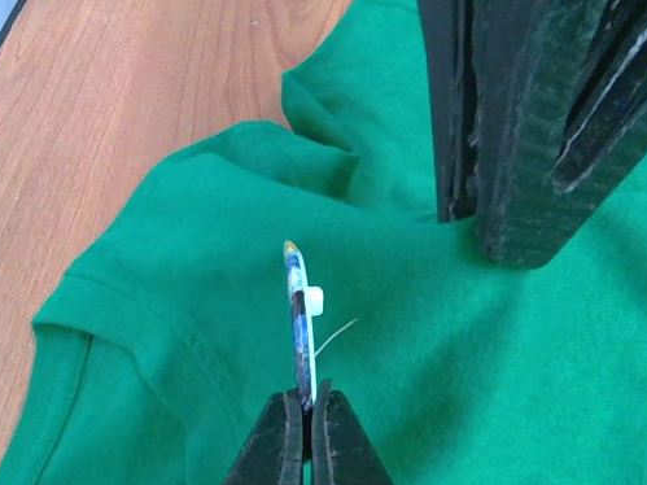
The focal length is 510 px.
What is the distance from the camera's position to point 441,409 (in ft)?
0.47

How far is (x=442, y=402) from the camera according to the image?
0.14 m

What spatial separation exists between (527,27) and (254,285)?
129 mm

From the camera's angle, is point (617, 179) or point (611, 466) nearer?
point (617, 179)

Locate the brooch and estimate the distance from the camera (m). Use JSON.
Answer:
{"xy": [298, 310], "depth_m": 0.102}

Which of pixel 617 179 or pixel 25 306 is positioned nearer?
pixel 617 179

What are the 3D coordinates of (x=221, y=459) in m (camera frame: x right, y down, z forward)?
(-0.030, 0.064, 0.148)

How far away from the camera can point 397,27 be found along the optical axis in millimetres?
230

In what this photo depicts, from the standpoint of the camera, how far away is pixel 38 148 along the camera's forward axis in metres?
0.24

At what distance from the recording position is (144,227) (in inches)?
7.68

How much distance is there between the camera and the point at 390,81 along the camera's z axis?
0.21 m

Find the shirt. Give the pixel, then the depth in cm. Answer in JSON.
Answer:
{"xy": [211, 317], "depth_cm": 17.2}

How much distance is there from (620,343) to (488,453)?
0.163ft

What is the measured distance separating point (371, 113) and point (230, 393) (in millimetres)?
121

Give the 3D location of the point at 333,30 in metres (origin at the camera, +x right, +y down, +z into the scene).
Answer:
(0.005, -0.100, 0.238)

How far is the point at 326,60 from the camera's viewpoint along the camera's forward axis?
0.752ft

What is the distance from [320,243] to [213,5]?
16.9 cm

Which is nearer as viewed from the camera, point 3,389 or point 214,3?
point 3,389

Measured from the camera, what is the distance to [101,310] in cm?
17.8
